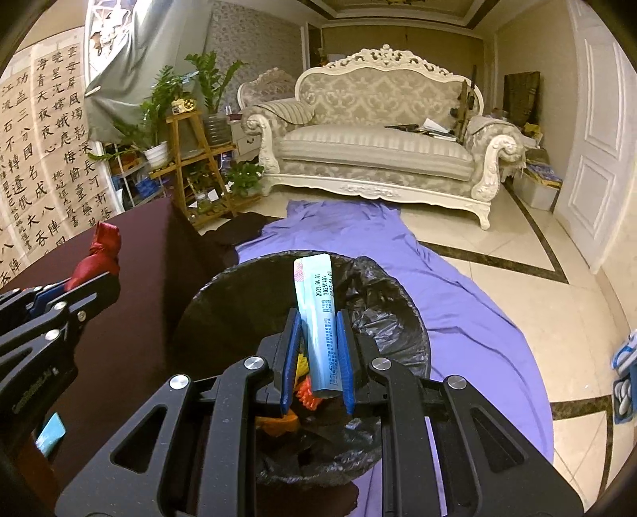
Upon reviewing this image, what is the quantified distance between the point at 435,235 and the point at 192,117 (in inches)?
60.87

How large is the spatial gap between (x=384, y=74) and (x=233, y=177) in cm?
145.7

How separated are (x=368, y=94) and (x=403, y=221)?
1.11m

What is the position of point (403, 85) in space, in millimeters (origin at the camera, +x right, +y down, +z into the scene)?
(657, -1350, 1496)

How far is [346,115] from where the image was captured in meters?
1.75

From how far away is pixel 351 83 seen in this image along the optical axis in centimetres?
162.7

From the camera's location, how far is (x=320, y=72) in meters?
1.73

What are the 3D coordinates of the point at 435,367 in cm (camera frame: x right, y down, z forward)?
(38.2, 36.5, 69.2)

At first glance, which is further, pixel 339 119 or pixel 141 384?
pixel 339 119

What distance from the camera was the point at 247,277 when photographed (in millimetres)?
312

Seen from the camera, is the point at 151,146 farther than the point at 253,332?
Yes

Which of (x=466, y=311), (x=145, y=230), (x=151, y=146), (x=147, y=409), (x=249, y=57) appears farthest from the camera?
(x=249, y=57)

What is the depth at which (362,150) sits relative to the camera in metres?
1.32

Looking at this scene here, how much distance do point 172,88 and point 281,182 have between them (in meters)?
1.00

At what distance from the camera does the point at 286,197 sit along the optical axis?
1714mm

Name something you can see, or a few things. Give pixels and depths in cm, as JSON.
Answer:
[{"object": "long pale blue box", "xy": [320, 318], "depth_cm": 11.6}, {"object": "black-lined trash bin", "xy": [382, 318], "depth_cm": 27.4}, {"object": "purple cloth", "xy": [458, 311], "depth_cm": 85.9}]

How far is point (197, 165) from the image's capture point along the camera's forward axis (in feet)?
4.23

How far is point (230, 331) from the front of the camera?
0.30m
